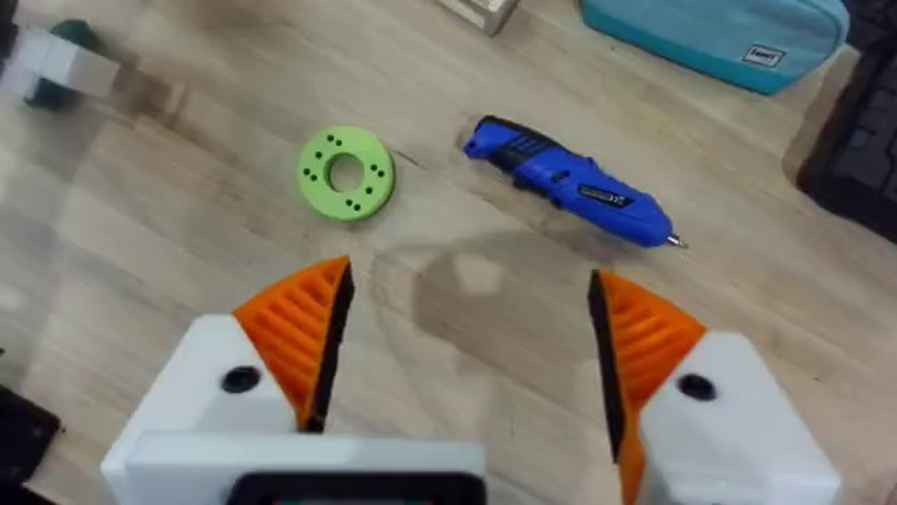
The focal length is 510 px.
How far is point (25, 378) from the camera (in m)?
0.49
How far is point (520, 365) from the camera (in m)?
0.50
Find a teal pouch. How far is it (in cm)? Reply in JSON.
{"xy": [754, 42], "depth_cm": 45.5}
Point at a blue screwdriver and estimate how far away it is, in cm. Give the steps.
Pixel: (558, 174)
Opposite edges: (474, 132), (675, 233)
Size in the image = √((675 − 474)² + (233 − 132)²) = 225 px
Physical size ≈ 20.3 cm
Depth = focal length × physical size ÷ size in the image = 510 × 20.3 ÷ 225 = 46.0 cm
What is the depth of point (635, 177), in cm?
50.2
